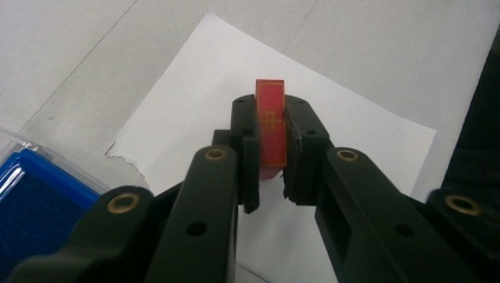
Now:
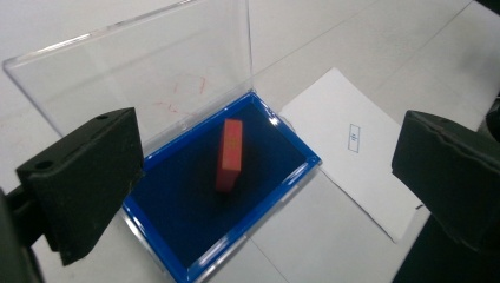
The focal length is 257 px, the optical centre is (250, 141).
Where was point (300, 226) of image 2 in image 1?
out of view
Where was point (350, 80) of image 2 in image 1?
[246, 29]
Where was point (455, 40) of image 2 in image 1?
out of view
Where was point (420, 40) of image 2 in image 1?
out of view
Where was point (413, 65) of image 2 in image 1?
out of view
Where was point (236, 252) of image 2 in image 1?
out of view
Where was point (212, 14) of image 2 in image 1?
out of view
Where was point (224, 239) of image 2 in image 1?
out of view
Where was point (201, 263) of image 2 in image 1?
out of view
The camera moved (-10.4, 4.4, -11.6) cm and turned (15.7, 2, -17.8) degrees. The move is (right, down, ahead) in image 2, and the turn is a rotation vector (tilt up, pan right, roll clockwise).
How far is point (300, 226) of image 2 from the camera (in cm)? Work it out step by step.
Same point in image 1: out of view, so can't triangulate
Depth: about 19.1 cm
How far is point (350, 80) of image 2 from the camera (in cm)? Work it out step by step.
Same point in image 1: (246, 29)
Lens distortion: small
Corrected for the turn = (246, 29) rotated by (-15.7, -2, 17.8) degrees = (259, 107)
Disparity in x = 259 - 350 = -91 px
Pixels from centre = 259 - 250 = 9 px
Depth = (focal length * move right - pixels from centre * move ahead) / disparity = (257 * (-10.4) - 9 * (-11.6)) / (-91) = (-2672.8 - (-104.4)) / (-91) = -2568.4 / (-91) = 28.2 cm
